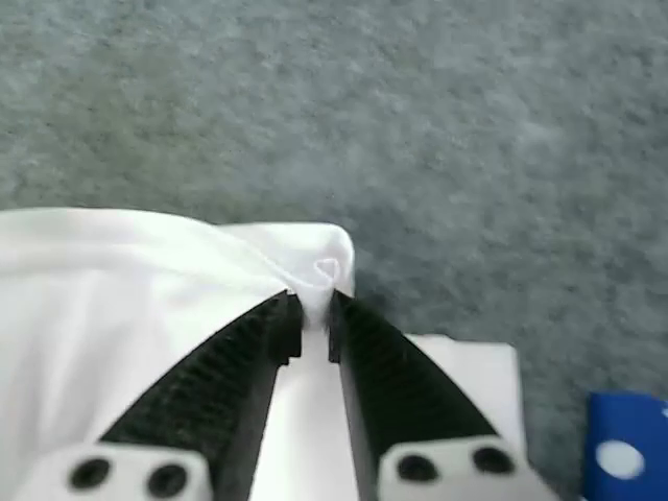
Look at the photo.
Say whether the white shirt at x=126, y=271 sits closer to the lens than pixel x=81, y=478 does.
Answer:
No.
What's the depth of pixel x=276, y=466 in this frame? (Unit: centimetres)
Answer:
About 14.4 cm.
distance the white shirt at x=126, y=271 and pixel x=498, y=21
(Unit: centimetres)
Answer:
About 15.3 cm.
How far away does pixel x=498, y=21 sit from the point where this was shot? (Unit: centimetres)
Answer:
About 16.7 cm.
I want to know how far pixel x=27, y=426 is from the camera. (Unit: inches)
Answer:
About 6.0 in.
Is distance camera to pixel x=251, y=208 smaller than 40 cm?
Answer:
Yes.
